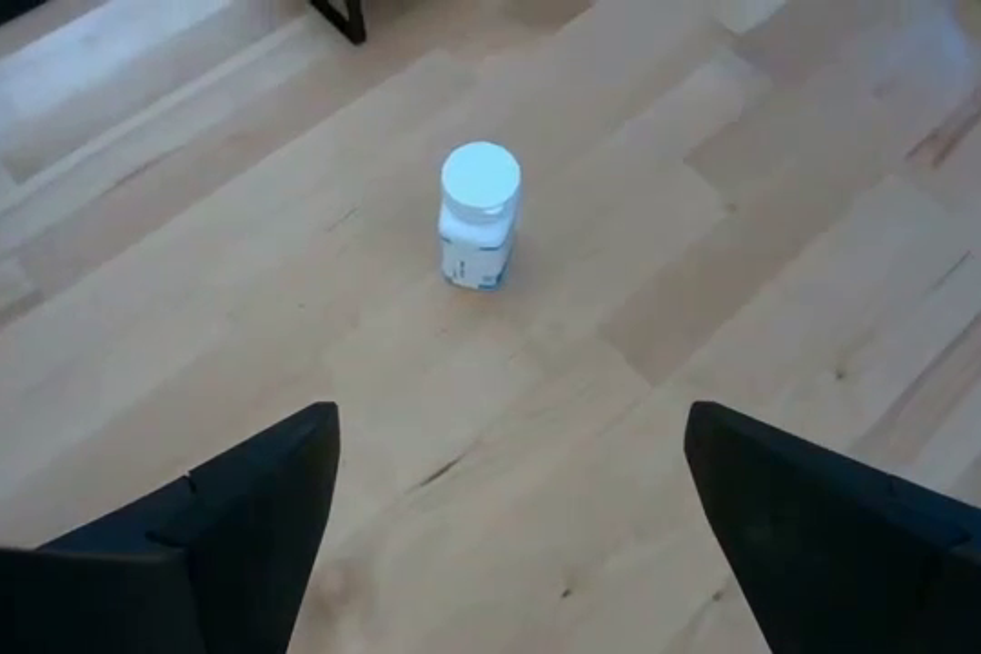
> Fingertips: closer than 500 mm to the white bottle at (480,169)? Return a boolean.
true
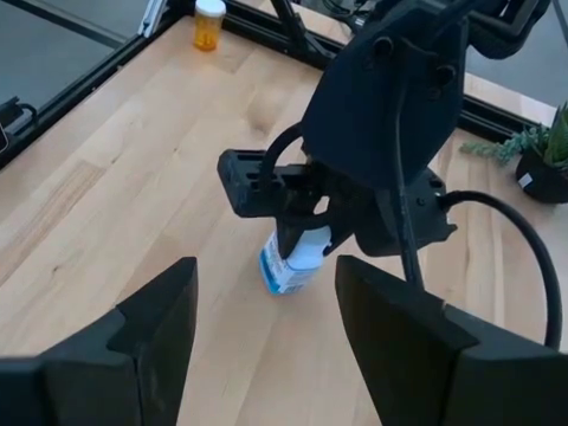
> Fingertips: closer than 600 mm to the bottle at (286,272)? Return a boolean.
true
